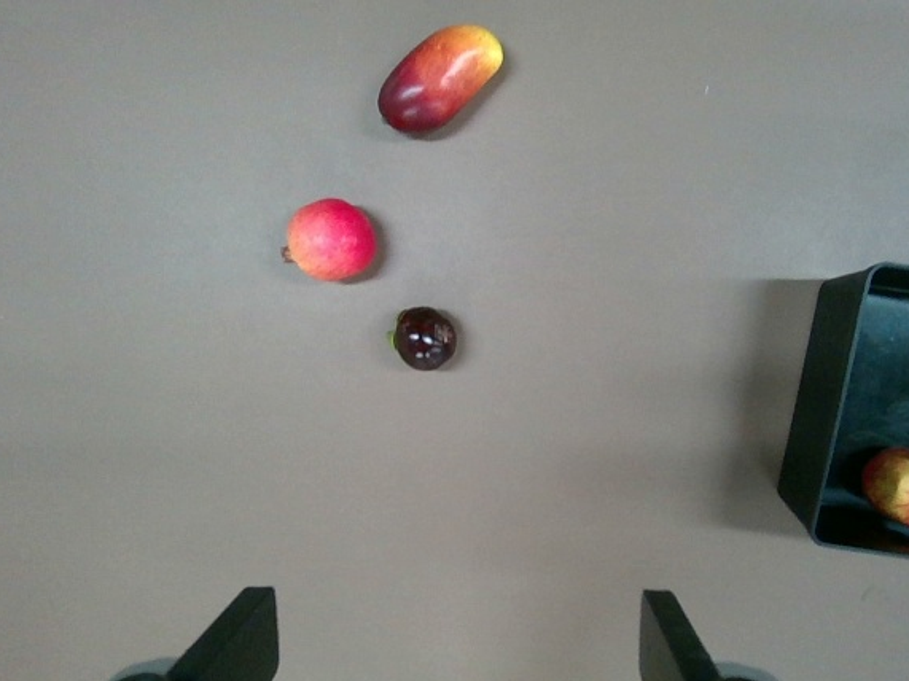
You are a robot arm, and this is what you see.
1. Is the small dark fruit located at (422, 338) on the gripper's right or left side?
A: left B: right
A
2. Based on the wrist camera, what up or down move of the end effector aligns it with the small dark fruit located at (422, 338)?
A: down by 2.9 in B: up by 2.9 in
B
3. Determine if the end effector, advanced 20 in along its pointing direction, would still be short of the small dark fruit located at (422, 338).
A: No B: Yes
A
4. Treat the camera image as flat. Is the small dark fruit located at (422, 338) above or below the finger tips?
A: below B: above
B
